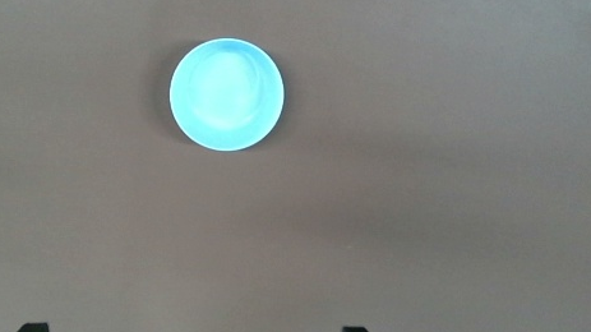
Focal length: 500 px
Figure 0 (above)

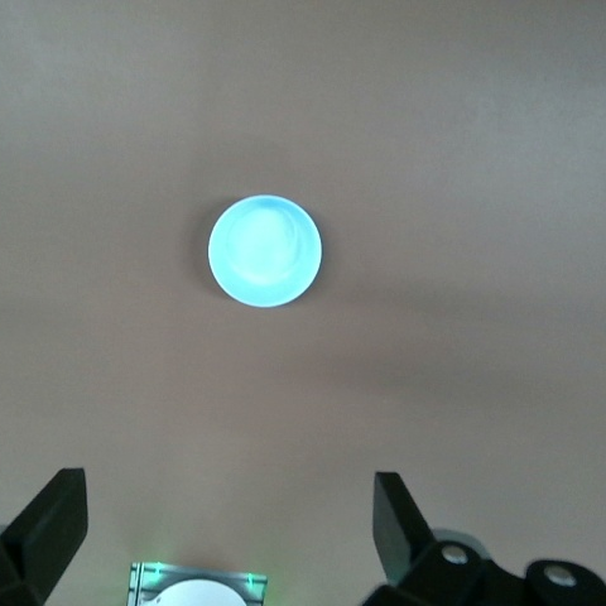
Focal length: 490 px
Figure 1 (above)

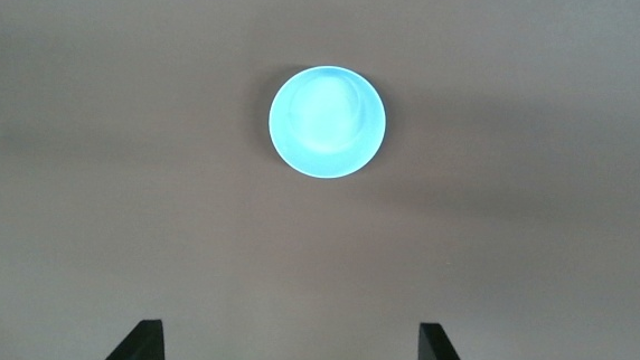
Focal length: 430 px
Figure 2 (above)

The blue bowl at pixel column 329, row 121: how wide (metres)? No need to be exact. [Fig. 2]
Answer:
My estimate is 0.12 meters.
